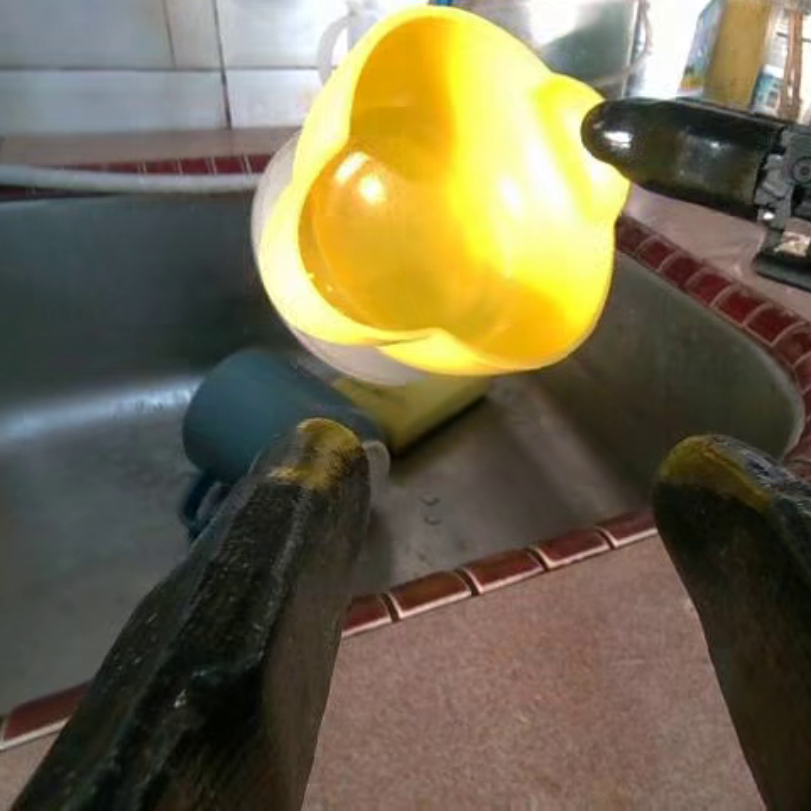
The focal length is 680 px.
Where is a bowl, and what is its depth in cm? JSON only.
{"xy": [441, 201], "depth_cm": 24.6}
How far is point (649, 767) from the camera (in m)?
0.131
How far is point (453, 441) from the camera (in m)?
0.444
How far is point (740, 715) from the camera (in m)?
0.080
